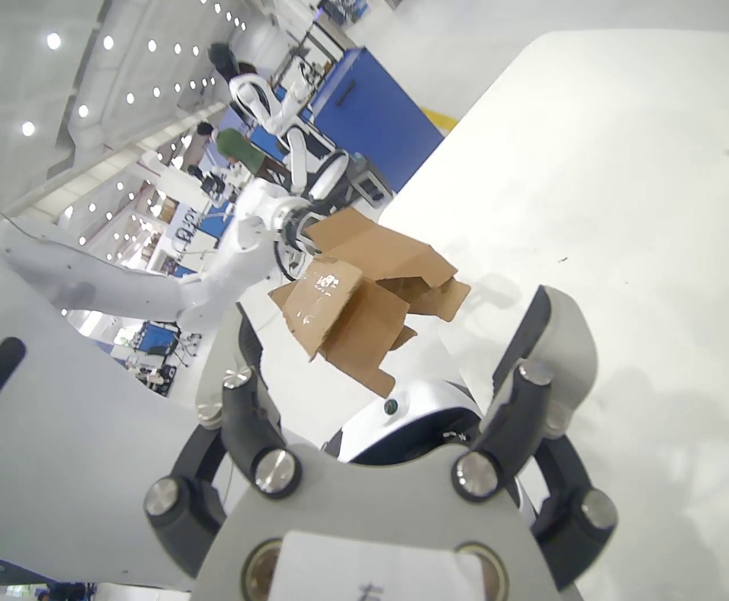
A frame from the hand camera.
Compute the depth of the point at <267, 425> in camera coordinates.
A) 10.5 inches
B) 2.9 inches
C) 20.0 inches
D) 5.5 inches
B
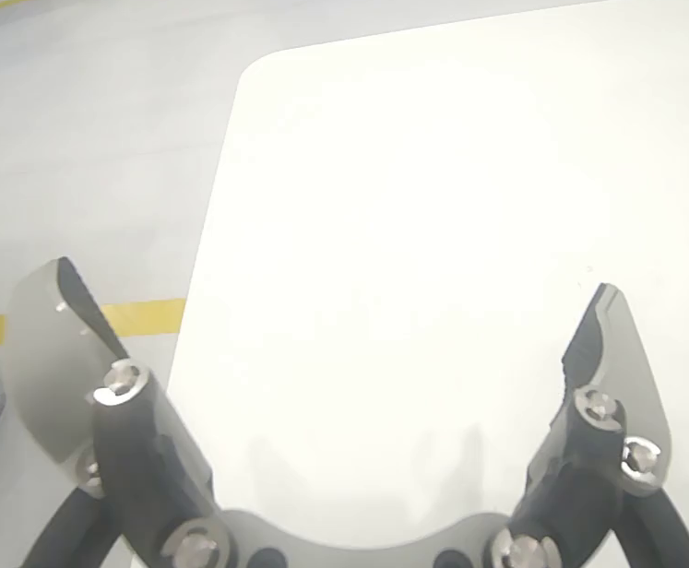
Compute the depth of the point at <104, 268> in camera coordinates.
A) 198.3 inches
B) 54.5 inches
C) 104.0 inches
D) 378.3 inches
B
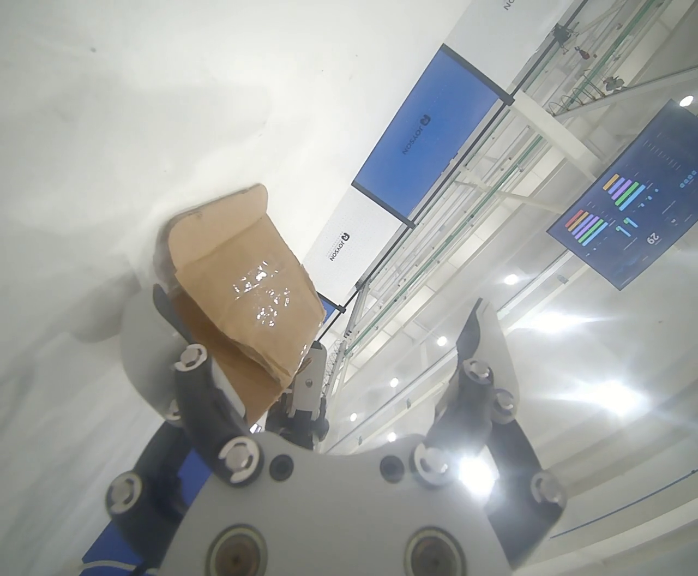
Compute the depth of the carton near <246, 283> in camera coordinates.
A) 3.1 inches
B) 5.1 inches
B
